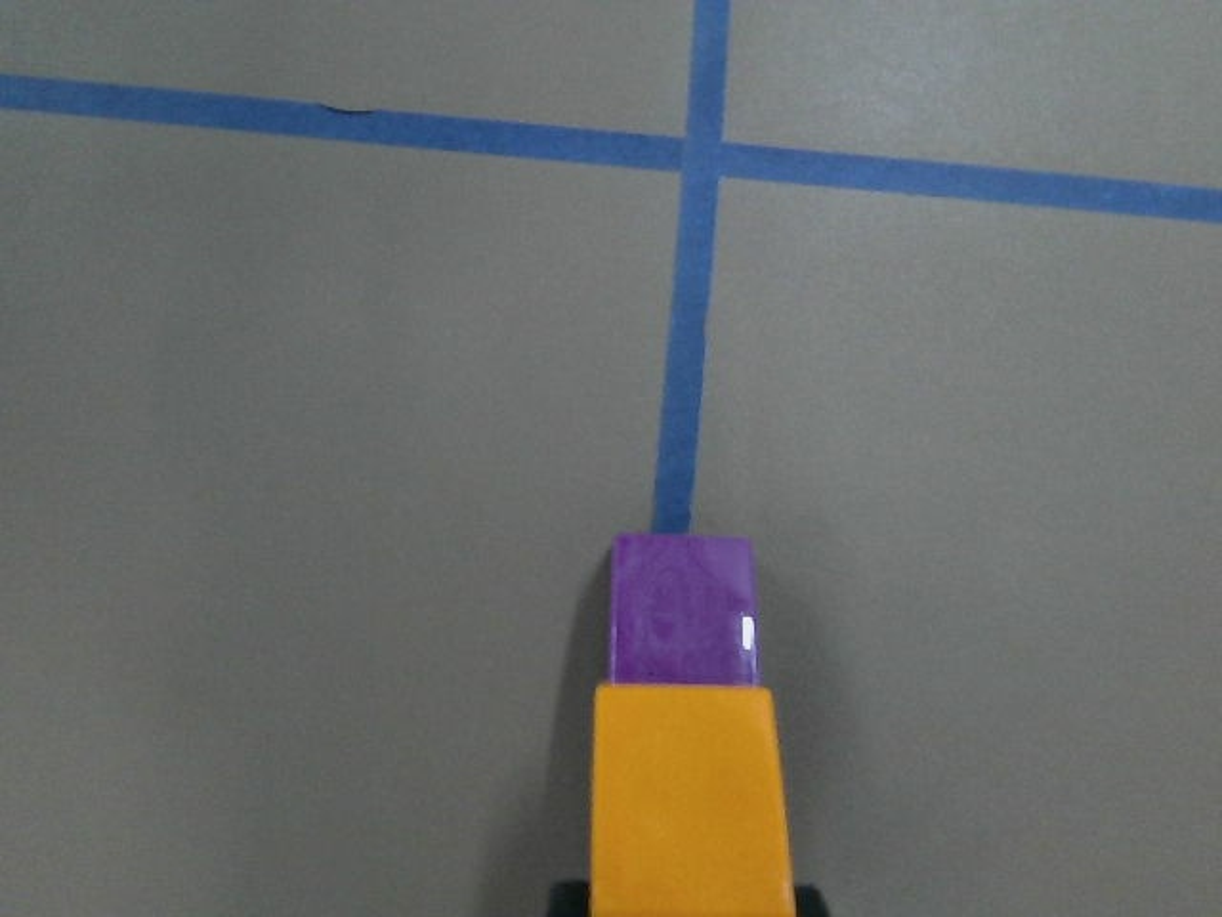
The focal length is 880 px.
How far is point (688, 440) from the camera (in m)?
0.221
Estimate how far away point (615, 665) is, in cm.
18.0
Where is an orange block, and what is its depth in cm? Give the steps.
Pixel: (690, 841)
Endpoints: (592, 800), (783, 800)
Size in the image = 783 - 592 = 191 px
Physical size ≈ 3.3 cm
Depth = focal length × physical size / size in the image = 880 × 3.3 / 191 = 15.2 cm
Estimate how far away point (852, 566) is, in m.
0.216
